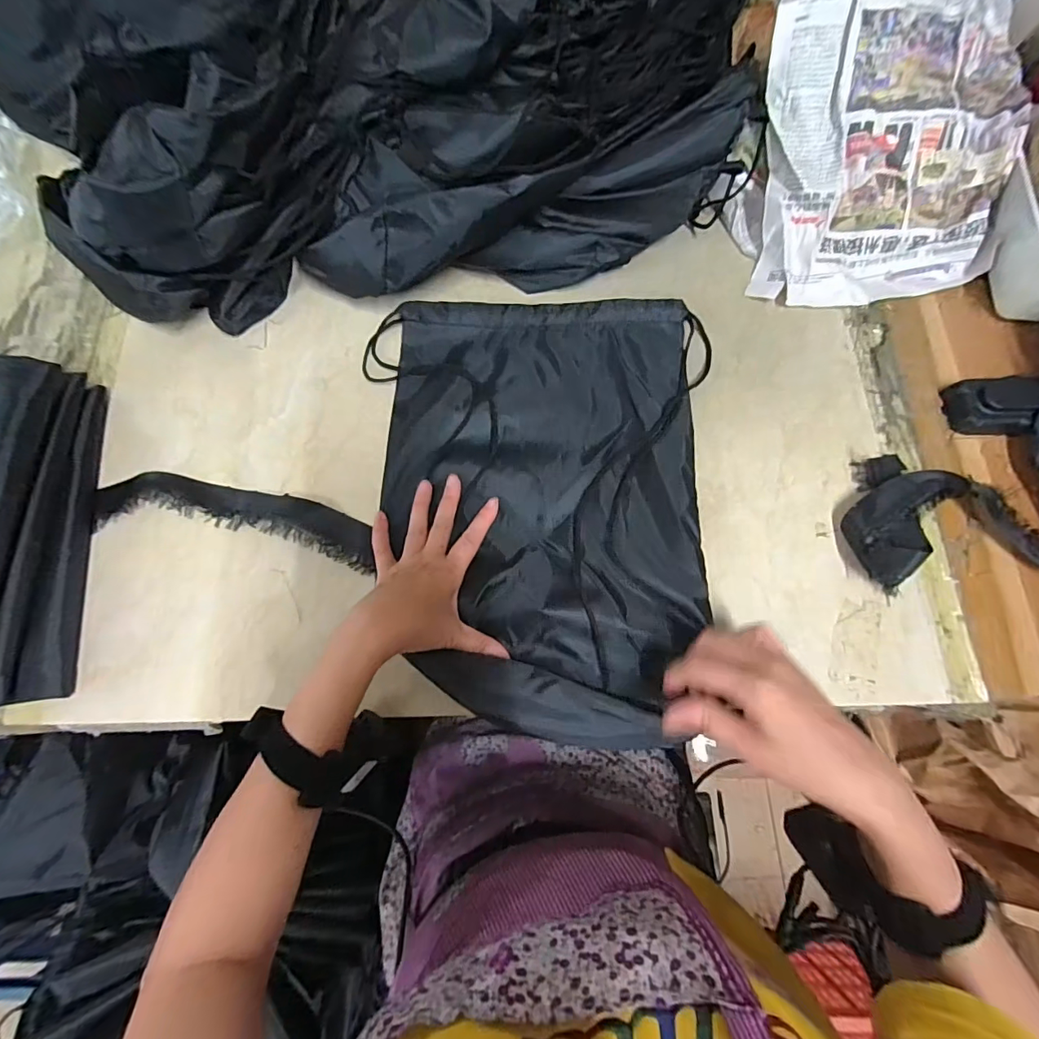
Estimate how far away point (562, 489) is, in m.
0.393
